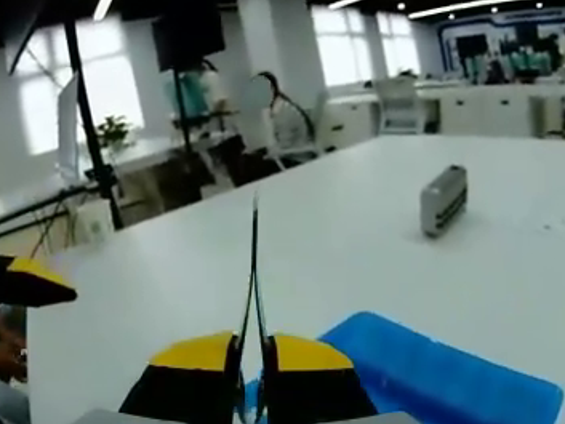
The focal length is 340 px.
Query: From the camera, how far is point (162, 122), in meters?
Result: Roughly 4.19 m from the viewpoint.
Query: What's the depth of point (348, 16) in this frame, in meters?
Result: It's roughly 5.20 m from the lens.
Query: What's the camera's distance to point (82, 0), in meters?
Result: 2.90 m.
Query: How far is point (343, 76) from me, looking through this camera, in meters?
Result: Approximately 5.29 m.
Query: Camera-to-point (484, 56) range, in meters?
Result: Point (484, 56) sits about 4.30 m away.
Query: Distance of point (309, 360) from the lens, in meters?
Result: Around 0.09 m.
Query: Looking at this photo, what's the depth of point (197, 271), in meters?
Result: I'd say 0.45 m.
